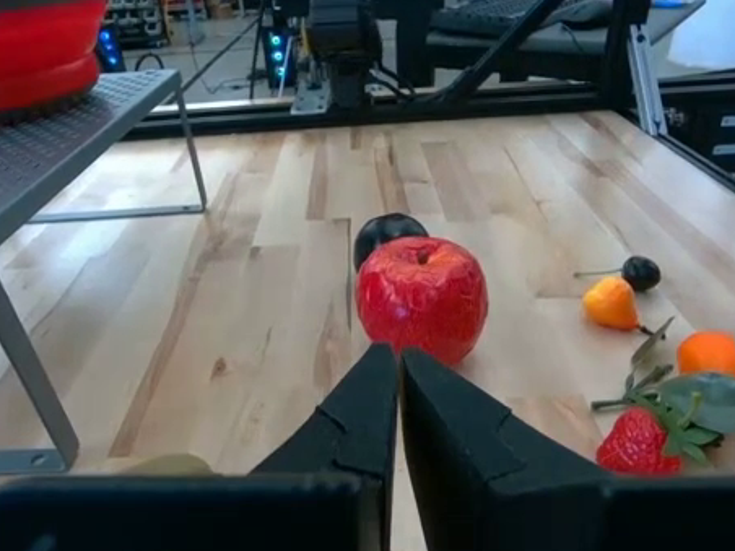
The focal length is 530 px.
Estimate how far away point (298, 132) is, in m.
0.724
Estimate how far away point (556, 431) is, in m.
0.297
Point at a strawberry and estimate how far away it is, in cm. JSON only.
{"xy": [630, 454], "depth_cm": 24.2}
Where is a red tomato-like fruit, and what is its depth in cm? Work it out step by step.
Pixel: (420, 277)
Edge pixels: (359, 280), (486, 312)
Size in the image = sqrt((486 - 359)^2 + (312 - 280)^2) = 131 px
Physical size ≈ 7.7 cm
Distance = focal length * physical size / size in the image = 530 * 7.7 / 131 = 31.2 cm
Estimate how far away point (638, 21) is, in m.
0.755
